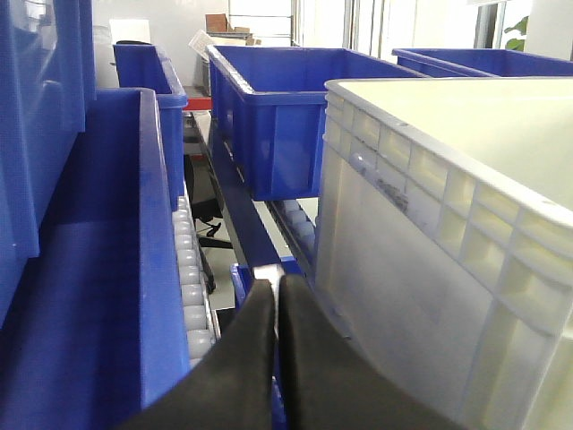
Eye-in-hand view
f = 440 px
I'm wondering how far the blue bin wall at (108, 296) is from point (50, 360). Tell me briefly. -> That's roughly 3.4 in.
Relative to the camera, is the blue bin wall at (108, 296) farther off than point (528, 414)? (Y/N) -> Y
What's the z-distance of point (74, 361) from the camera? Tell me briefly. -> That's 14.9 in.
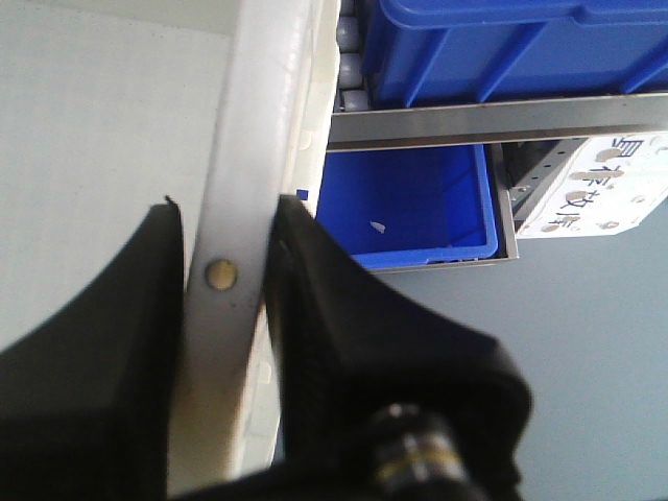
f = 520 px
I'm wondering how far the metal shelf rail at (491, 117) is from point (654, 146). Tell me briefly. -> That's roughly 18.6 in.
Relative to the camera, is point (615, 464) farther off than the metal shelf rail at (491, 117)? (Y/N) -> Y
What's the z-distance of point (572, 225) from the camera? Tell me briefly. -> That's 47.4 in.
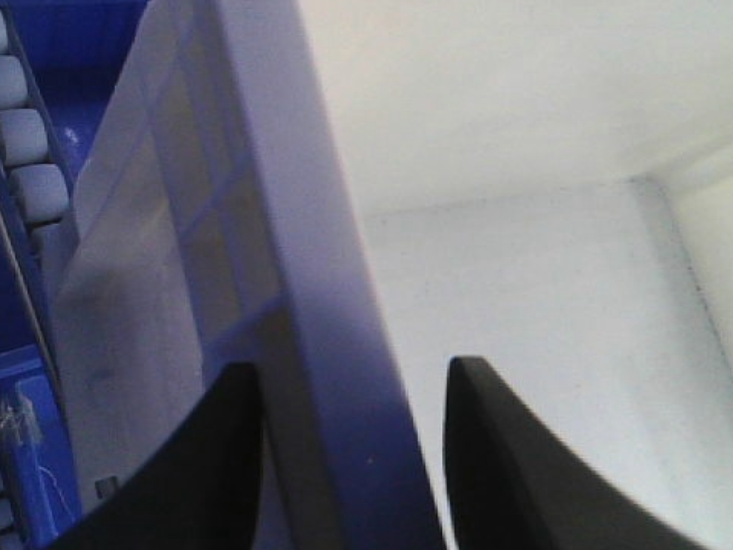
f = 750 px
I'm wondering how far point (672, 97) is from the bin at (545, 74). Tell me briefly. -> That's roughly 3.7 in.
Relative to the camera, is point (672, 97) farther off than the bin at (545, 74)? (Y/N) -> Y
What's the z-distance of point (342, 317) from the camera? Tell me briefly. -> That's 4.2 in.
